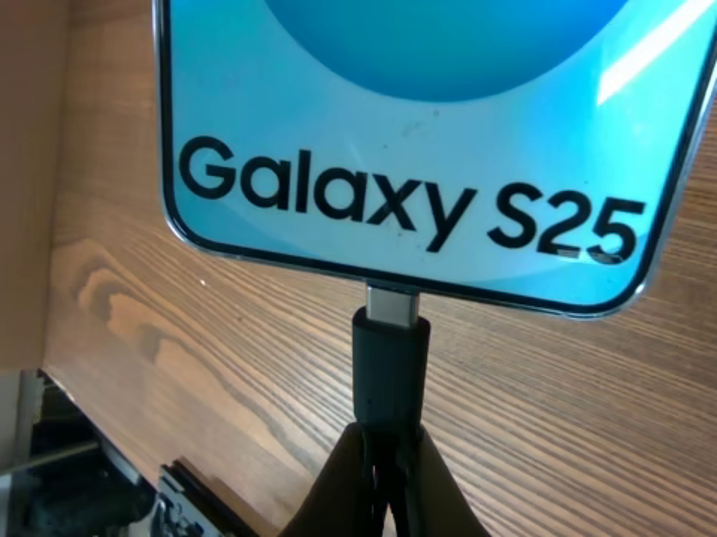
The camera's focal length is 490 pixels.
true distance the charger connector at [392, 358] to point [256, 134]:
4 centimetres
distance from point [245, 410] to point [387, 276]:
42 centimetres
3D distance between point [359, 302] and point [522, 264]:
30 centimetres
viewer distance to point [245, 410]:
45 centimetres
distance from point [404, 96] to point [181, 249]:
50 centimetres
